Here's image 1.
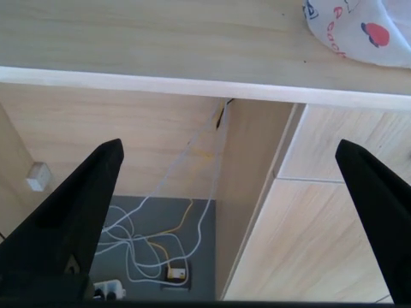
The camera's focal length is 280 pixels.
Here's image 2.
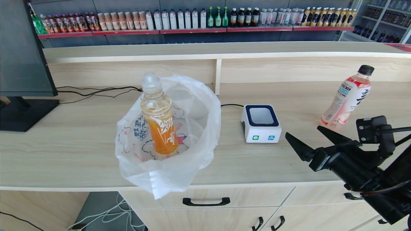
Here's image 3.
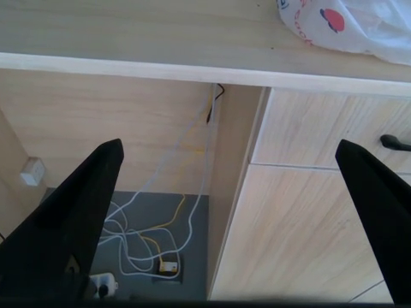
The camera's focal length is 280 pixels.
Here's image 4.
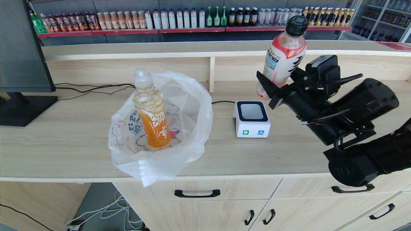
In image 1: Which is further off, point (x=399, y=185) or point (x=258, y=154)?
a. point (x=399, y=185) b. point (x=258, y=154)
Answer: b.
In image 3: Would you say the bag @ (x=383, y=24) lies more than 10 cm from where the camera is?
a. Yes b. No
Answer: a.
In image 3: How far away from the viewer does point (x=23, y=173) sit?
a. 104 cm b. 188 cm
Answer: a.
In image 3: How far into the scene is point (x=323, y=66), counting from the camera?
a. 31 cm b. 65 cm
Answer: a.
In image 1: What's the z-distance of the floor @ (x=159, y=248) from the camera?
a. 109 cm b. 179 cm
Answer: a.
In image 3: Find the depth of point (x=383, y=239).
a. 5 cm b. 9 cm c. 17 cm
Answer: b.
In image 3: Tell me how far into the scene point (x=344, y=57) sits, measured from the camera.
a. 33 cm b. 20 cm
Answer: a.
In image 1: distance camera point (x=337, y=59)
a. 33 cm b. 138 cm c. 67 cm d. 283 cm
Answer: a.
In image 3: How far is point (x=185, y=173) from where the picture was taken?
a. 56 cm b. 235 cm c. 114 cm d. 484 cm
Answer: c.
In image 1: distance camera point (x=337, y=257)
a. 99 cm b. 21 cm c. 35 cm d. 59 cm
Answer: d.
